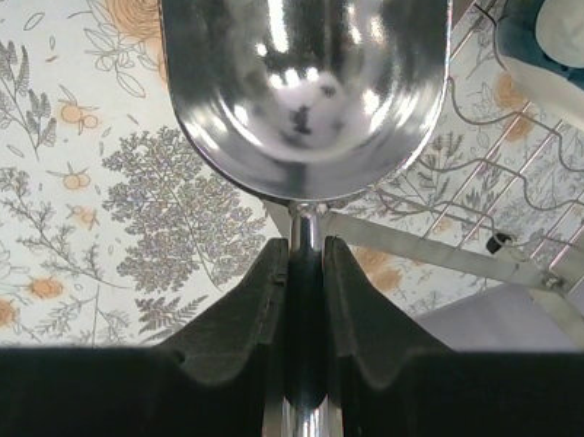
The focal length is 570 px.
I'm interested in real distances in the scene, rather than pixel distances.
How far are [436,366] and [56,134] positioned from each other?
0.325 m

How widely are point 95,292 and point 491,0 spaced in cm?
33.3

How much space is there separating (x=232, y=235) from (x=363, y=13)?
31.8 cm

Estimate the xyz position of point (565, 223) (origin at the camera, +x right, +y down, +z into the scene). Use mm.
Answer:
(224, 4, 460)

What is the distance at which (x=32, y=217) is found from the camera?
357 mm

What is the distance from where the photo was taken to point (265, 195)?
126 millimetres

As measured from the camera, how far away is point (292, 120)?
11.8cm

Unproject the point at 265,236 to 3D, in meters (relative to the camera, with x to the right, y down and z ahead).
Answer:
(-0.019, 0.013, 0.430)

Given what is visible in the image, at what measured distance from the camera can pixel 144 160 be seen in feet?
1.161

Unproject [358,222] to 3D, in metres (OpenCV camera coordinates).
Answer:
(0.043, 0.002, 0.364)

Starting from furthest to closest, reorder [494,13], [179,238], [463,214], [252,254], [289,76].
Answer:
[463,214] > [252,254] > [179,238] > [494,13] > [289,76]

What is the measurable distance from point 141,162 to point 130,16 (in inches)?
3.68

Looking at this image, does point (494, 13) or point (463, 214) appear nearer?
point (494, 13)

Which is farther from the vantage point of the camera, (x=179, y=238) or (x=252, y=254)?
(x=252, y=254)

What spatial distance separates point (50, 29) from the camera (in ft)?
0.935

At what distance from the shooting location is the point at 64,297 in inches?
16.13

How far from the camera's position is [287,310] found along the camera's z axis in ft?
0.397

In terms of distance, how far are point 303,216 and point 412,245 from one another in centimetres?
27.2

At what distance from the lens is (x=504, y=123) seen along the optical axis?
16.86 inches

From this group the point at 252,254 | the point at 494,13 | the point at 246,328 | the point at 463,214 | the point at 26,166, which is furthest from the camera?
the point at 463,214

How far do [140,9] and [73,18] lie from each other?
3.3 centimetres

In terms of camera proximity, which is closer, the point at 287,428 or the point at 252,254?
the point at 287,428

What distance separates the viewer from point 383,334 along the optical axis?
8.6 centimetres
